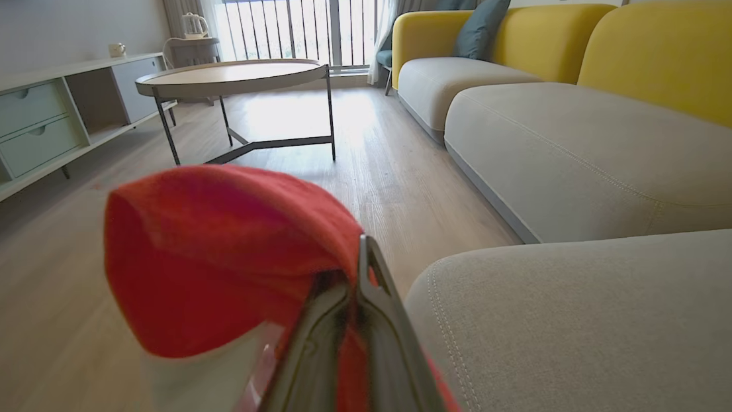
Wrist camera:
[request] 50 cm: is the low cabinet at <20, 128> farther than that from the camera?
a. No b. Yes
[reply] b.
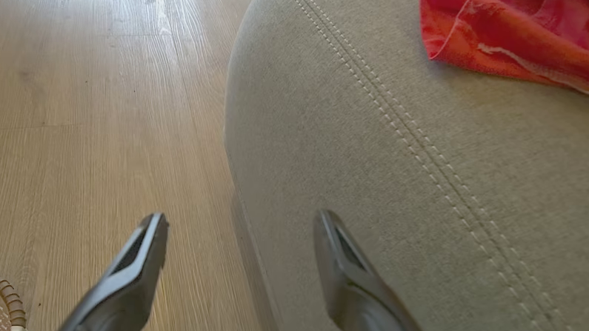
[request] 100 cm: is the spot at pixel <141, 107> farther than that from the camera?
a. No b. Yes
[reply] a.
